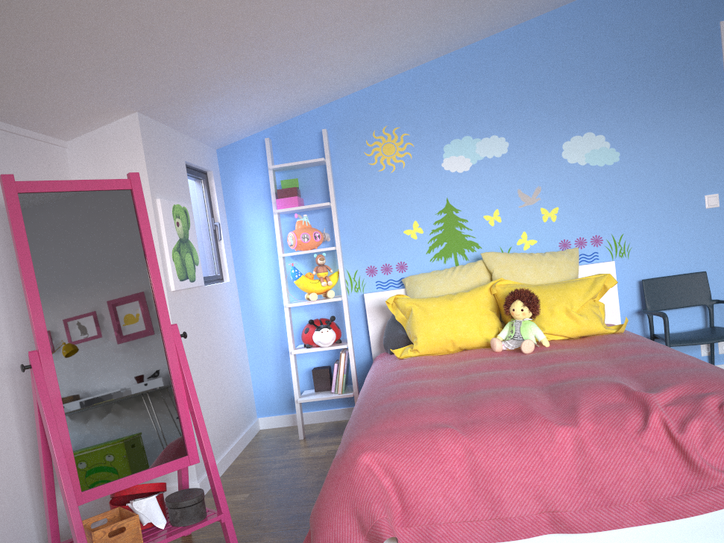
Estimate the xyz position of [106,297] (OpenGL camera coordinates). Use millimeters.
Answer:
(-925, -94, -2394)

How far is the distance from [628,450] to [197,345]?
219 cm

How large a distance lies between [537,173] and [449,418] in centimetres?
227

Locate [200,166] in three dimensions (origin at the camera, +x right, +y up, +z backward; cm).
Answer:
(-95, 61, -391)

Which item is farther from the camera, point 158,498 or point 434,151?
point 434,151

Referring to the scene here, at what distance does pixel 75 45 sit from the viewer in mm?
2258

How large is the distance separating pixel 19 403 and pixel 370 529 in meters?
1.44

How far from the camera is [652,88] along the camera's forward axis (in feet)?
13.3

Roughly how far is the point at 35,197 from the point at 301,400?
2.06 m

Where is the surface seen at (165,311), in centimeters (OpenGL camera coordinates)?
(-75, -15, -253)

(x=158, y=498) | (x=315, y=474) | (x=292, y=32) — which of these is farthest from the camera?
(x=315, y=474)

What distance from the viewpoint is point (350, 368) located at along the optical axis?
427 cm

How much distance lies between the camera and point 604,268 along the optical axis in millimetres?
4035

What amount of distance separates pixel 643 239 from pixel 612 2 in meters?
1.43

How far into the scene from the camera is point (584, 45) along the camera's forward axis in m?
4.08

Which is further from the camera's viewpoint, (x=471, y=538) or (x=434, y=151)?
(x=434, y=151)

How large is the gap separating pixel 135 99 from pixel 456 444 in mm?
2009

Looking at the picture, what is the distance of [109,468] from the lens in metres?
2.29

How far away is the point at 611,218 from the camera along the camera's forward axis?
4.10 metres

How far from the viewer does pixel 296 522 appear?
267cm

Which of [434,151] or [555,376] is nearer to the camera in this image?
[555,376]

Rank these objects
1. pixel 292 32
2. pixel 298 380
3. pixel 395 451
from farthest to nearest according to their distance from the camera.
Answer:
pixel 298 380 → pixel 292 32 → pixel 395 451

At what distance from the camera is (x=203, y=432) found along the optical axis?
249 centimetres
